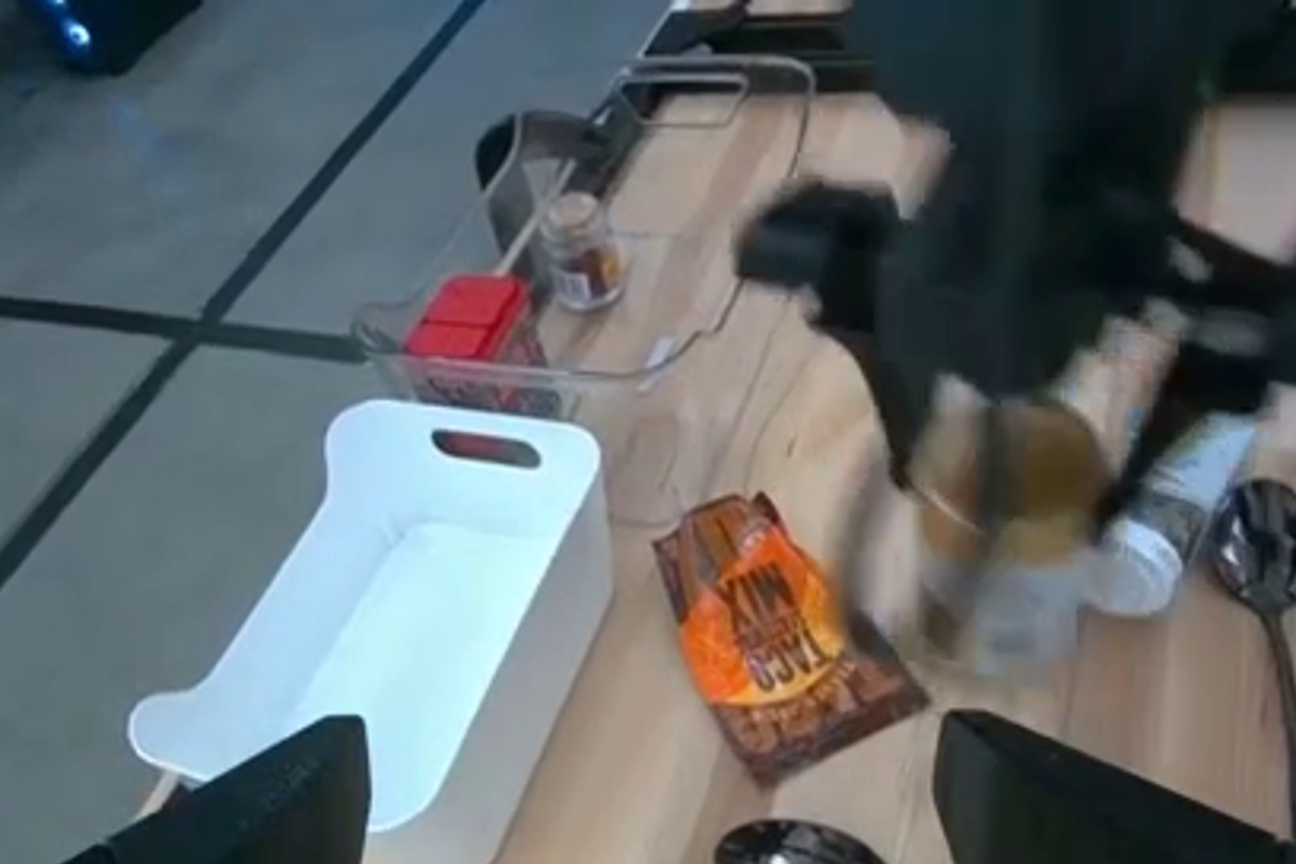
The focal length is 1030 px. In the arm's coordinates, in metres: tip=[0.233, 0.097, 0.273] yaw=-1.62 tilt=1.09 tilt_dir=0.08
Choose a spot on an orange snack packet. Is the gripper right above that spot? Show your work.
Orange snack packet: pixel (805, 681)
Going straight down, the gripper lands: below the picture
Error right in the picture ~ 0.021 m
Error up in the picture ~ 0.199 m
Picture right, in the arm's axes = (cos(yaw), sin(yaw)) = (cos(-1.62), sin(-1.62)) = (-0.049, -0.999)
Picture up, in the arm's axes = (-sin(yaw), cos(yaw)) = (0.999, -0.049)
Move = error right * picture right + error up * picture up = 0.021 * (-0.049, -0.999) + 0.199 * (0.999, -0.049) = (0.198, -0.031) m
New position = tip + move = (0.233, 0.097) + (0.198, -0.031) = (0.431, 0.066) m
Length of the move = sqrt(0.198**2 + (-0.031)**2) = 0.200 m
Lined up (within 0.02 m)? 0.200 >= 0.02, so no
